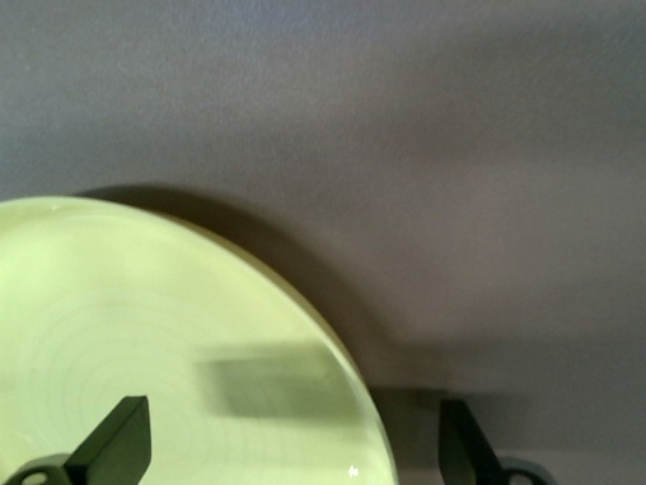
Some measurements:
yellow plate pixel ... (115, 359)
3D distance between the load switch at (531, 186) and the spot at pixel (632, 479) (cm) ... not visible
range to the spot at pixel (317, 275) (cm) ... 14.3
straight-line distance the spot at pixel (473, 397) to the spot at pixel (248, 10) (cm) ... 12.4
